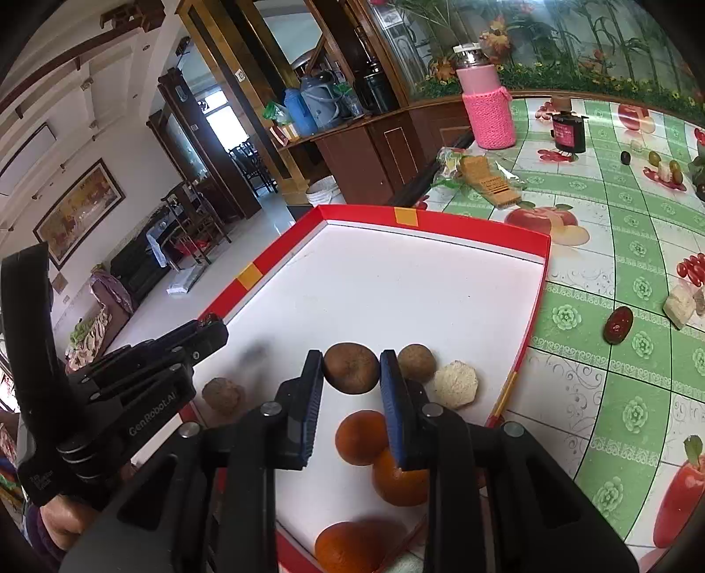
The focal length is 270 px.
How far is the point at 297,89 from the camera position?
1.29 meters

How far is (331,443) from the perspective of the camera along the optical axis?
143mm

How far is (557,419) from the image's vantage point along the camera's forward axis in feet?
0.33

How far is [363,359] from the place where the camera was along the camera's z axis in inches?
4.39

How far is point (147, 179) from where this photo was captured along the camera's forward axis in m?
3.43

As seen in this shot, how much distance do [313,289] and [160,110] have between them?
202.77 inches

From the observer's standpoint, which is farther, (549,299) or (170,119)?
(170,119)

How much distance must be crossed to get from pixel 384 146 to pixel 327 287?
1.30 m

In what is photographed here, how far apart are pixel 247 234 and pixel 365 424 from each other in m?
3.12

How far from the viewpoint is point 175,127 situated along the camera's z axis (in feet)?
9.99

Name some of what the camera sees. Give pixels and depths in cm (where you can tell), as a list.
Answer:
- dark jar (569, 128)
- pale chunk (681, 306)
- dark red date (618, 324)
- brown round fruit (351, 365): 10.9 cm

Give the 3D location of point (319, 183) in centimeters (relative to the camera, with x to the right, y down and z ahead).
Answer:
(-22.3, -80.6, 191.4)

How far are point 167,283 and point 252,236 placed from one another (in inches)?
64.05

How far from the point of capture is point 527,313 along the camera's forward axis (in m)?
0.15

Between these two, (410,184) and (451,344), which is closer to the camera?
(451,344)

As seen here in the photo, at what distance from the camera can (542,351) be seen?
5.28 inches

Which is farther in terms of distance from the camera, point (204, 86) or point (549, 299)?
point (204, 86)

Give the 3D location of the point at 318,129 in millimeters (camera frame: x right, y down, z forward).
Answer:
(-182, -959, 1408)
